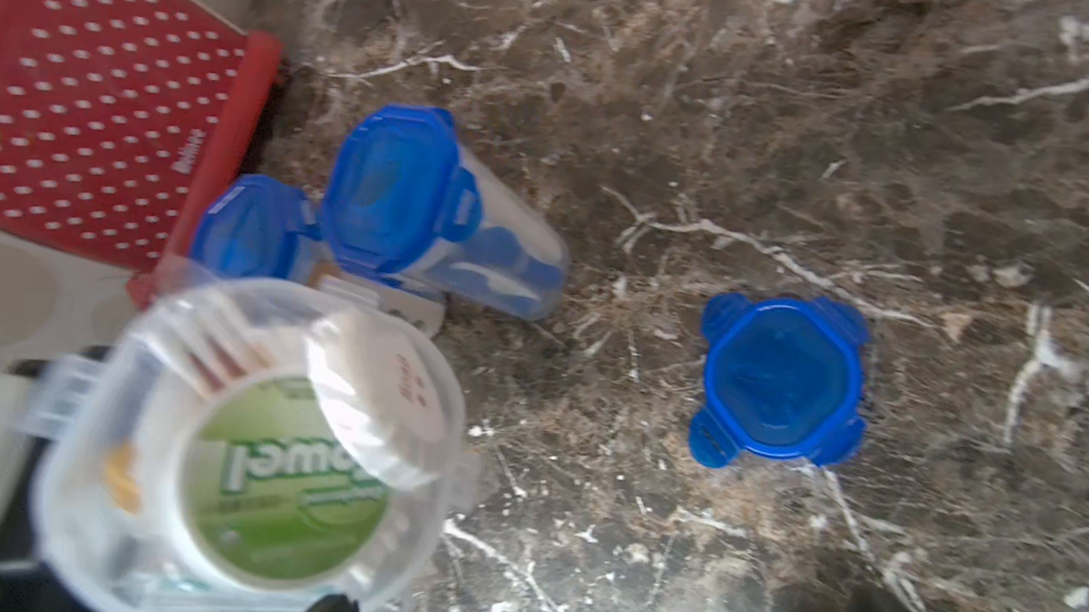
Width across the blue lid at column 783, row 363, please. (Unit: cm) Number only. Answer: 8.4
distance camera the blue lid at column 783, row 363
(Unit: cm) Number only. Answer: 29.4
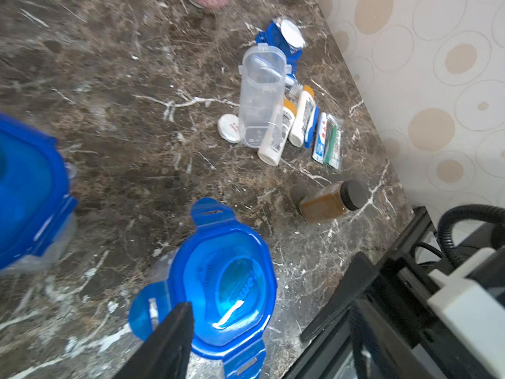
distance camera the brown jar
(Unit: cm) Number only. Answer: 34.8
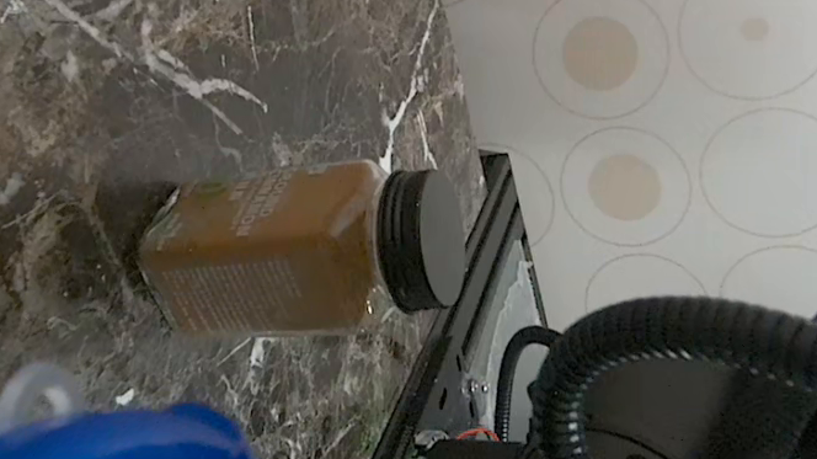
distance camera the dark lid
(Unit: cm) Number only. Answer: 25.1
